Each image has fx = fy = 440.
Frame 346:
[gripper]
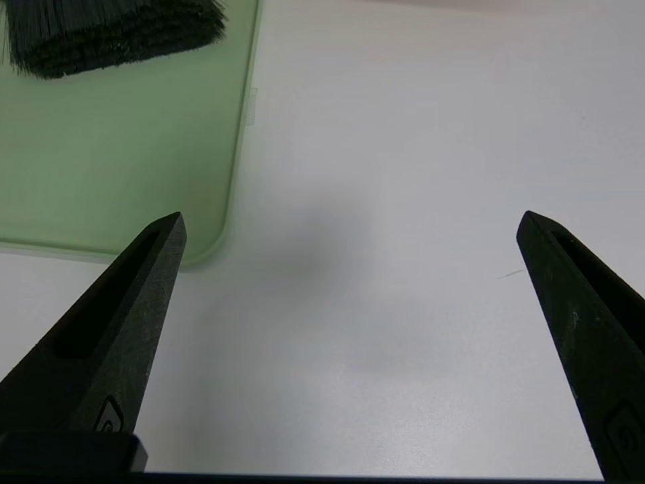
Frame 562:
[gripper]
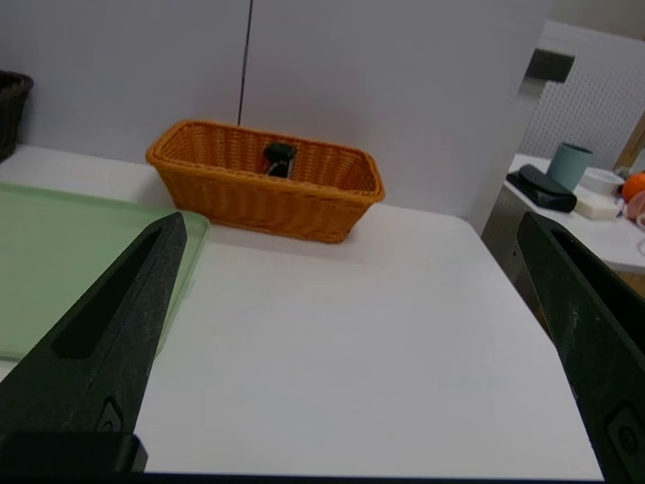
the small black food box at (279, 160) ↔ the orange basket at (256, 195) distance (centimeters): 9
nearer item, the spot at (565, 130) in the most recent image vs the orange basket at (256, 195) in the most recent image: orange basket at (256, 195) in the most recent image
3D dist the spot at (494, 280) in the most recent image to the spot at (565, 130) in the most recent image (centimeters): 138
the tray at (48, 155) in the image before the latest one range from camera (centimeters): 31
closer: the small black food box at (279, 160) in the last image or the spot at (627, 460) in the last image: spot at (627, 460) in the last image
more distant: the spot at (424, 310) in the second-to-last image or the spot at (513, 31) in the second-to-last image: spot at (513, 31) in the second-to-last image
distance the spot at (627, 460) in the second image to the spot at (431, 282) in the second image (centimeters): 47
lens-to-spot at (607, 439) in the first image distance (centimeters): 8
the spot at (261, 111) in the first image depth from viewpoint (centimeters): 32
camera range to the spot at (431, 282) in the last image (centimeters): 54
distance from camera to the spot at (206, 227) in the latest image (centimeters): 54
